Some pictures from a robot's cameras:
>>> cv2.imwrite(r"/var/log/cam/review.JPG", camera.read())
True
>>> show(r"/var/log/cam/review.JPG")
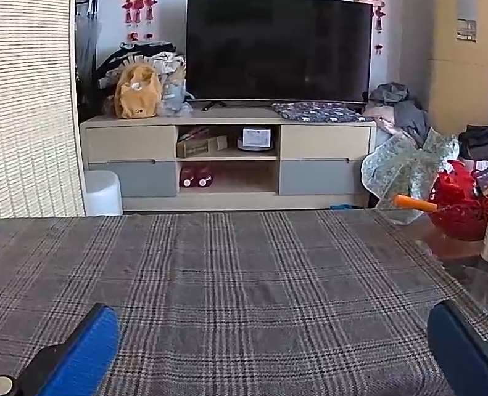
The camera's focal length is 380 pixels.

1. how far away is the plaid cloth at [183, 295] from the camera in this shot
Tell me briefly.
I'd say 551 millimetres.
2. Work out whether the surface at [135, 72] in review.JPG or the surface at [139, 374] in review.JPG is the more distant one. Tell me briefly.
Looks like the surface at [135, 72] in review.JPG.
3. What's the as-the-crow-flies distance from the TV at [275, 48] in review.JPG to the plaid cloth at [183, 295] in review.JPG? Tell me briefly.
Approximately 1800 millimetres.
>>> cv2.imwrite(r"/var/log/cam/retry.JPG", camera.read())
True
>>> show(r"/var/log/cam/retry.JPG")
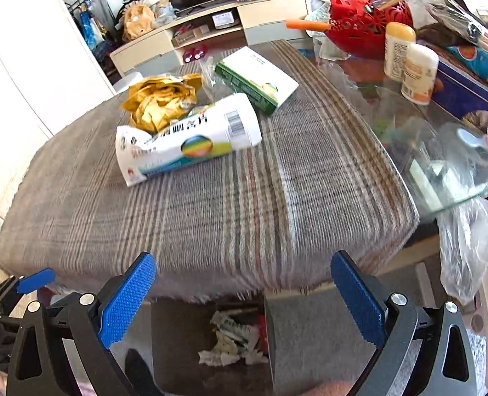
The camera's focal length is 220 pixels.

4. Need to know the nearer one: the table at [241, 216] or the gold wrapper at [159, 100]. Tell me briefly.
Pretty sure it's the table.
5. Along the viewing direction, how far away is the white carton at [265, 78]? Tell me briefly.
244 millimetres, roughly.
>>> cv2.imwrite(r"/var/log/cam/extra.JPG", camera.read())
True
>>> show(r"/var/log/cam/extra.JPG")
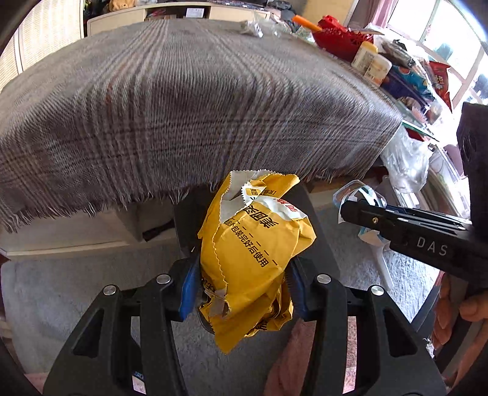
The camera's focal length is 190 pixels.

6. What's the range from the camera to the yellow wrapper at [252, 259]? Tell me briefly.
It's 88 millimetres away.
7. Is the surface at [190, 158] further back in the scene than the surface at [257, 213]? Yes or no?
Yes
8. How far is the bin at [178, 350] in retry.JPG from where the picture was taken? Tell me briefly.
The bin at [178, 350] in retry.JPG sits about 444 millimetres away.
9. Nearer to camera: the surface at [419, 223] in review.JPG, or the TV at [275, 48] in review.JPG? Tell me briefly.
The surface at [419, 223] in review.JPG, it seems.
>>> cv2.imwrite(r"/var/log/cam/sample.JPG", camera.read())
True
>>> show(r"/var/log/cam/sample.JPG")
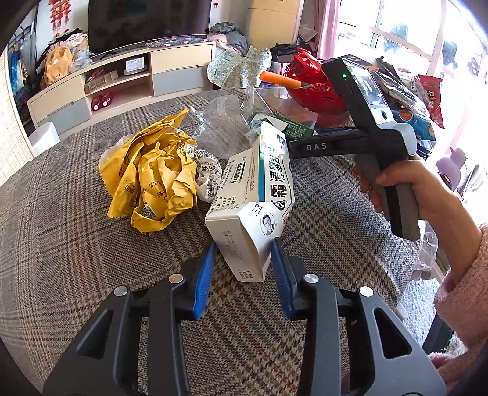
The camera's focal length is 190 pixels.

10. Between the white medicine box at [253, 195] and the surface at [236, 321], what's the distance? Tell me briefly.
About 98 millimetres apart.
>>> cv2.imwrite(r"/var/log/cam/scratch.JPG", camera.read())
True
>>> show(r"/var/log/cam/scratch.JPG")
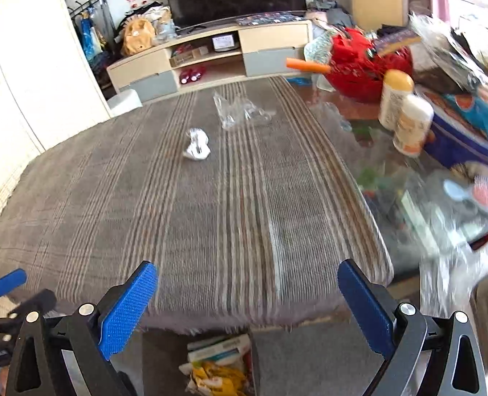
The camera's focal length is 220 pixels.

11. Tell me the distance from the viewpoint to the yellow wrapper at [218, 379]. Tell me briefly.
306 millimetres, roughly.
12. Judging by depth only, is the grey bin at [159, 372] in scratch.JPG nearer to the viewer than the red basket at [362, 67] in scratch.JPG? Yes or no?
No
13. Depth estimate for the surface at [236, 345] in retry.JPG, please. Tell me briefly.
The depth is 416 millimetres.
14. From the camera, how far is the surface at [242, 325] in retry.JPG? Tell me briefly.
I'd estimate 445 millimetres.
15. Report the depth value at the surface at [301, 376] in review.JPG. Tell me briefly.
It's about 393 millimetres away.
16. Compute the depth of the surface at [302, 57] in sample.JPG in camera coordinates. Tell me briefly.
The camera is 342 millimetres from the surface at [302, 57] in sample.JPG.
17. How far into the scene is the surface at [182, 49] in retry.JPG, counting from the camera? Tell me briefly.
Roughly 1282 millimetres.
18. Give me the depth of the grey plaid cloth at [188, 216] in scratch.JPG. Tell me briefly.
Roughly 260 millimetres.
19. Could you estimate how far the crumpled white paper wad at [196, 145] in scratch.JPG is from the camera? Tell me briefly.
326 millimetres.
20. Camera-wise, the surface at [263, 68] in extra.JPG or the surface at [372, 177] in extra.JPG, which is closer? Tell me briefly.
That would be the surface at [263, 68] in extra.JPG.
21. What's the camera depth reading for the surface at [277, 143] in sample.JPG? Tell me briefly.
181 millimetres.
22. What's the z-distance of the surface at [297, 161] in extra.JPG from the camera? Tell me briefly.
Around 234 millimetres.
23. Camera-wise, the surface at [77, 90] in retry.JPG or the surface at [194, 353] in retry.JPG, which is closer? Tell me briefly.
The closer one is the surface at [194, 353] in retry.JPG.
